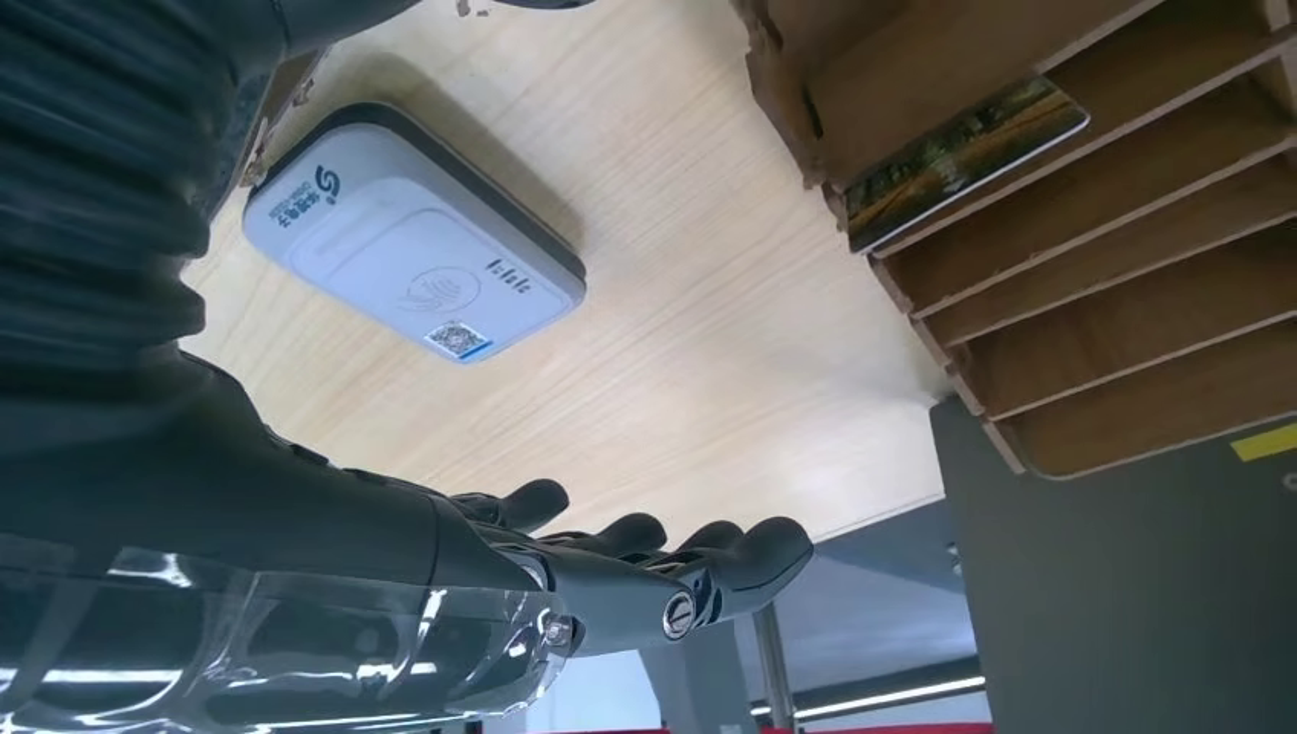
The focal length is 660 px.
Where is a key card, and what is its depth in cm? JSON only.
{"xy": [962, 161], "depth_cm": 14.8}
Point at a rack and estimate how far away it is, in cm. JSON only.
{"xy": [1103, 201], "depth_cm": 17.6}
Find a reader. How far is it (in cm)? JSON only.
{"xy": [412, 253], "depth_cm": 26.3}
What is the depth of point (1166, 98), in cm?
15.2
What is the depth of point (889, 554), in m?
3.366
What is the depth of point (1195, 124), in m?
0.167
